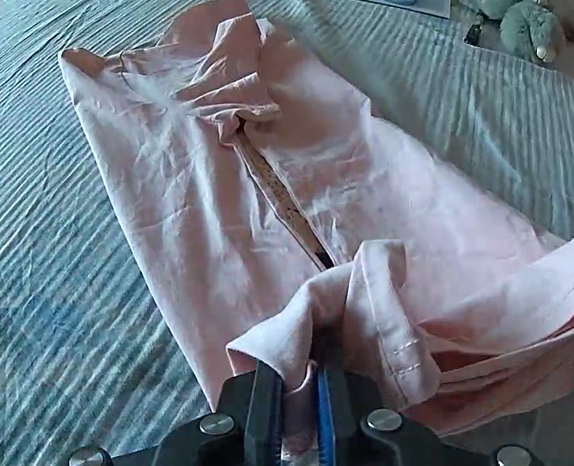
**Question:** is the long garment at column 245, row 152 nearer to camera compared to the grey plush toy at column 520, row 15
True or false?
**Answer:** true

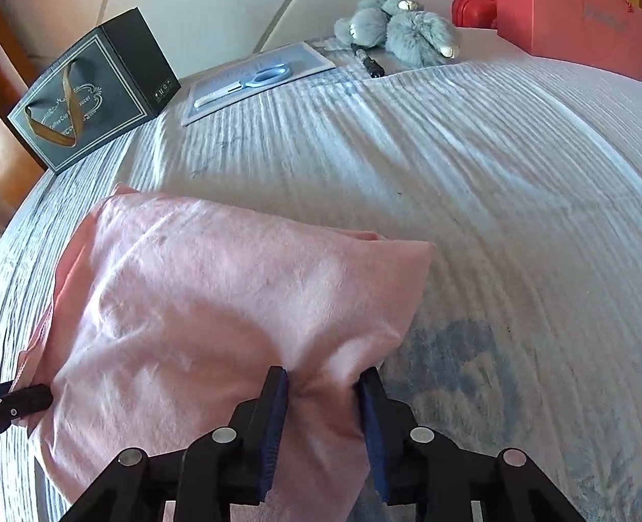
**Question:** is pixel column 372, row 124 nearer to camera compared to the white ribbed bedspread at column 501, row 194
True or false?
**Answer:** false

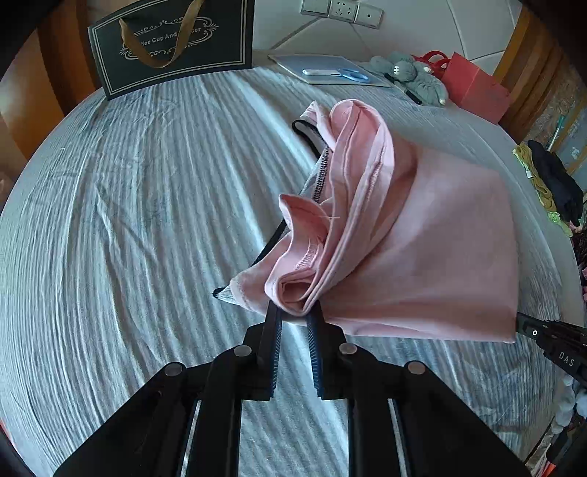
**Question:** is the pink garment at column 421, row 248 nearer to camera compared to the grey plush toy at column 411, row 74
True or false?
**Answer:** true

